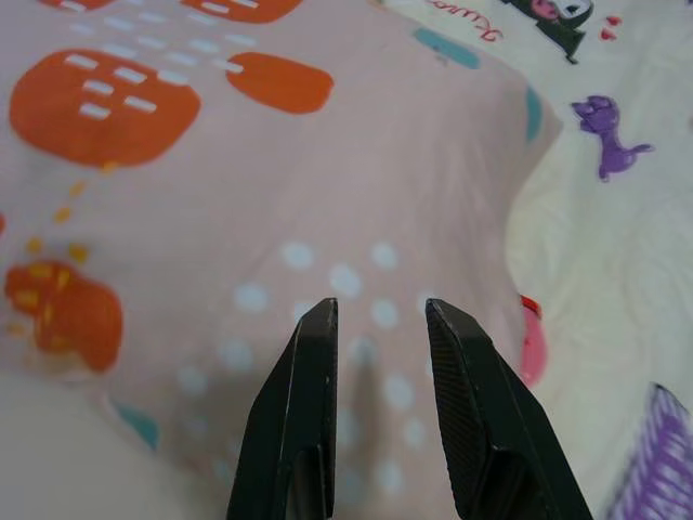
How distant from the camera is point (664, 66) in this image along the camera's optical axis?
0.56 metres

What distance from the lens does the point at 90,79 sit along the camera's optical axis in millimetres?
225

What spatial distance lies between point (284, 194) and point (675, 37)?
26.35 inches

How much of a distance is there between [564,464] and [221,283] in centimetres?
15.6

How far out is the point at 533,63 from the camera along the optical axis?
52.9 centimetres

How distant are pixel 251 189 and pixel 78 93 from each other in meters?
0.11

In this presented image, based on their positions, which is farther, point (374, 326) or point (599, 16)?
point (599, 16)

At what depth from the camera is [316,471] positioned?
0.07 m

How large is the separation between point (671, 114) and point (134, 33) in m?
0.57

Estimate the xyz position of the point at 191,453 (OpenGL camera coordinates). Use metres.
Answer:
(-0.072, -0.092, -0.198)

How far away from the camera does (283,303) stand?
0.19m

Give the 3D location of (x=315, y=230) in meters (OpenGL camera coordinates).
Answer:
(-0.015, 0.011, -0.199)

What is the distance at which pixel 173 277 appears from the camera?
0.642ft

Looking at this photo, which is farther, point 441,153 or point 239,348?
point 441,153

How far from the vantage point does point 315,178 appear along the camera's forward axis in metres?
0.21

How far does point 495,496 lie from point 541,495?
1.3 cm

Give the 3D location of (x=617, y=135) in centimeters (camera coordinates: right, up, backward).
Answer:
(30.1, 13.2, -48.0)

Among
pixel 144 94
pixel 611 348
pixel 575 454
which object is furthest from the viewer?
pixel 611 348

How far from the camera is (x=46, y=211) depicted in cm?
20.2

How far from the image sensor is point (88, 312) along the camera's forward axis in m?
0.20

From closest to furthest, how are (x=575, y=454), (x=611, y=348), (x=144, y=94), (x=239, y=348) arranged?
(x=239, y=348), (x=144, y=94), (x=575, y=454), (x=611, y=348)

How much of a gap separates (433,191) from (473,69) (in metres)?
0.13

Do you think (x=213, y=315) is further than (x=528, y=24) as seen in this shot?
No
